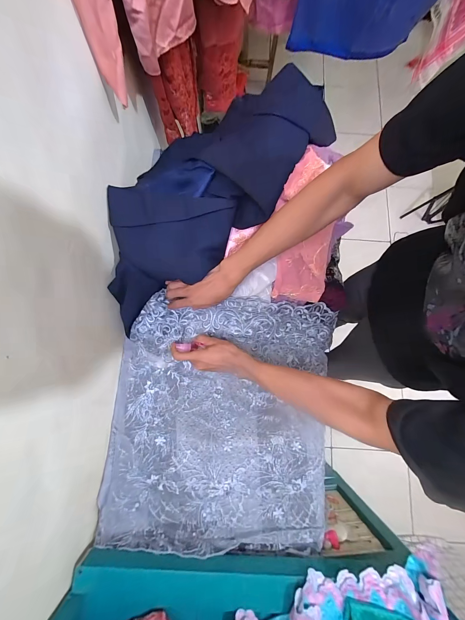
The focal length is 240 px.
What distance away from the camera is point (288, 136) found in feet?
1.458

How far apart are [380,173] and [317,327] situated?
364 millimetres

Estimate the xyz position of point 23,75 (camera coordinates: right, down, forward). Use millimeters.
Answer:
(-402, -451, 460)

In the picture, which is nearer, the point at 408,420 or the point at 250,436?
the point at 408,420

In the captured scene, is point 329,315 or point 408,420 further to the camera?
point 329,315

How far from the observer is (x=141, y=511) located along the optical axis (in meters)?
0.527

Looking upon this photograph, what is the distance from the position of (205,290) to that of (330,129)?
1.544 feet

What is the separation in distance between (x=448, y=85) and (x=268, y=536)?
773 mm

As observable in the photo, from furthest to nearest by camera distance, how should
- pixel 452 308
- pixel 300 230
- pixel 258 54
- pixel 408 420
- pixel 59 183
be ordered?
pixel 258 54, pixel 59 183, pixel 300 230, pixel 452 308, pixel 408 420

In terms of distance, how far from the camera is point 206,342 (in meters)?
0.535

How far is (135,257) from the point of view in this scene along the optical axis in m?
0.484

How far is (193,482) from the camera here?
540 mm

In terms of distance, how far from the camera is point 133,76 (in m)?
0.535

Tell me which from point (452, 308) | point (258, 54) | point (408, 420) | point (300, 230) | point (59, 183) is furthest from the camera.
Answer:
point (258, 54)

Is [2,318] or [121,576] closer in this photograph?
[2,318]

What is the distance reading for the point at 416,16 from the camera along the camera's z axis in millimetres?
660

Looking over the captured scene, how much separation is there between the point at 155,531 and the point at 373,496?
1437 millimetres

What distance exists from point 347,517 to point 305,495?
0.240 meters

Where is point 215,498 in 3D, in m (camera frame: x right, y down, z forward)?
(-0.037, 0.419, 0.531)

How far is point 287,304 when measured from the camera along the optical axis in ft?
1.810

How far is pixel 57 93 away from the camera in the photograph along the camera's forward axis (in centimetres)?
50.3

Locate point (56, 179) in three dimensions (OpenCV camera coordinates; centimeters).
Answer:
(-50.5, -37.3, 68.6)

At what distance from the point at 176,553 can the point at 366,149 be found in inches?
30.27
